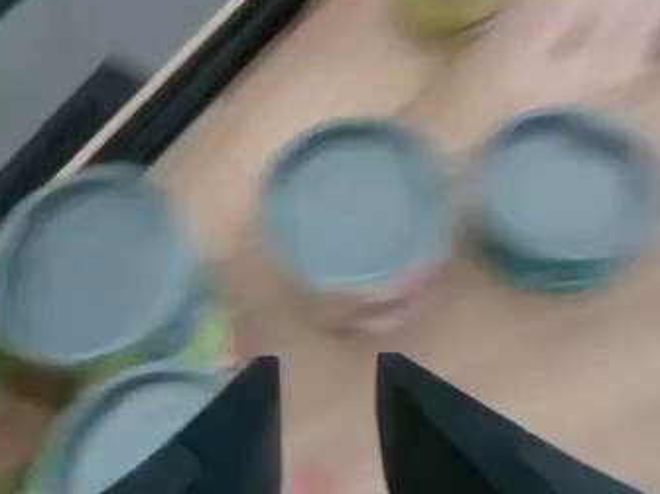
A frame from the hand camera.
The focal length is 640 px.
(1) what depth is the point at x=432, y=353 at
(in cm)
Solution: 25.6 cm
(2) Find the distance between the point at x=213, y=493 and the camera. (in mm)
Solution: 60 mm
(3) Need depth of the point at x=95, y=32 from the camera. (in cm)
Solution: 158.1 cm
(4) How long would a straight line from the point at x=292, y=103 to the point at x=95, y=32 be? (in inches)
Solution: 55.7 in
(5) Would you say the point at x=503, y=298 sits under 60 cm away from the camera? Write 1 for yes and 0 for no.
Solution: 1
